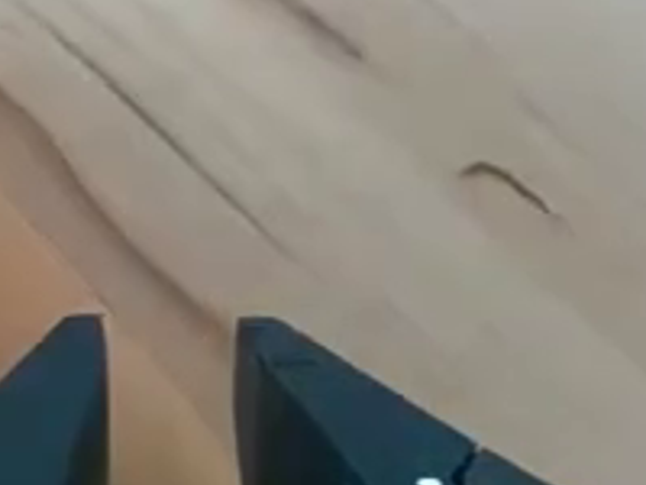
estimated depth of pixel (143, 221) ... 15cm
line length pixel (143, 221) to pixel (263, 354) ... 6cm
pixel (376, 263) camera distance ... 14cm
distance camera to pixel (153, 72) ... 15cm
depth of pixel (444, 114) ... 14cm
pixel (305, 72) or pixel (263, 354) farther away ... pixel (305, 72)
